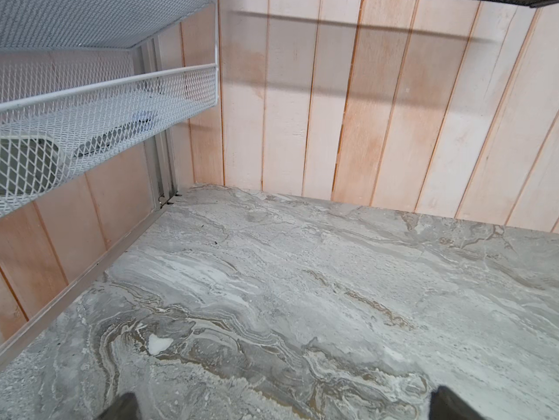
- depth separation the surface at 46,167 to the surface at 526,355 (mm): 70
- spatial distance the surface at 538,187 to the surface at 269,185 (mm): 404
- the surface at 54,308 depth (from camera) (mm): 274
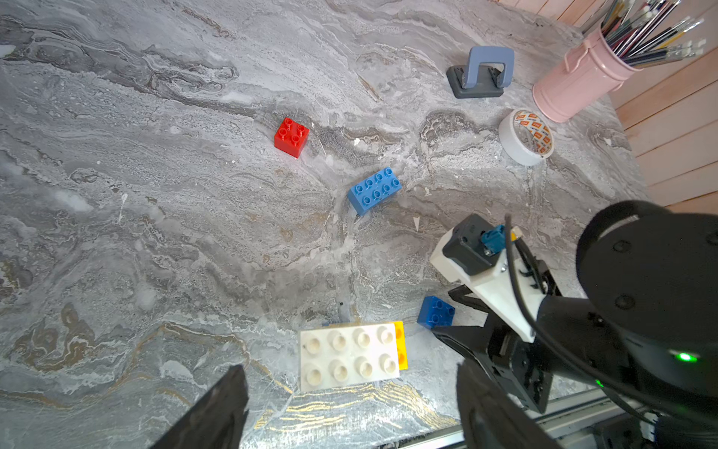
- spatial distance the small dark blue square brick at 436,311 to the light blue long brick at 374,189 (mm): 150
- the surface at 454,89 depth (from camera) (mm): 418
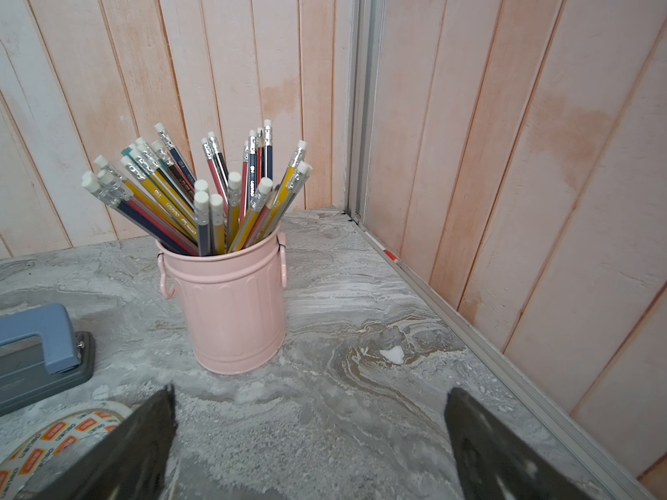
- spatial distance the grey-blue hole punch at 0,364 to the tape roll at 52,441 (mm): 102
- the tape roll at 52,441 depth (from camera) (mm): 185
